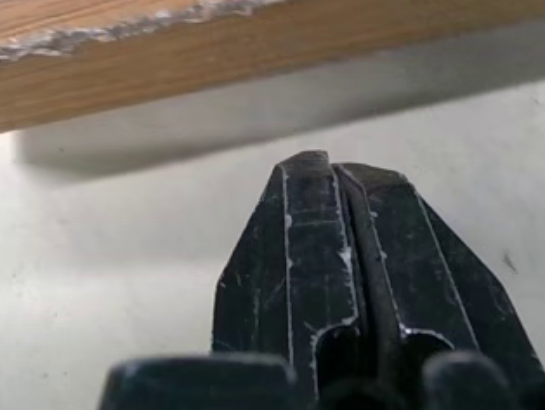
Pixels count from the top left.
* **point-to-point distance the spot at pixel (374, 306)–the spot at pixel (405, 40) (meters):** 0.072
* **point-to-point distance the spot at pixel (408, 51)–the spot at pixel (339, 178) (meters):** 0.042
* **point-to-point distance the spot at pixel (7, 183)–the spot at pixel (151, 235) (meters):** 0.030
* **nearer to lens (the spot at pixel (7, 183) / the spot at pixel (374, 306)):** spot at pixel (374, 306)
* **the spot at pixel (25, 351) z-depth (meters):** 0.119
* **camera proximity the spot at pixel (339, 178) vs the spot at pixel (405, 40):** spot at pixel (339, 178)
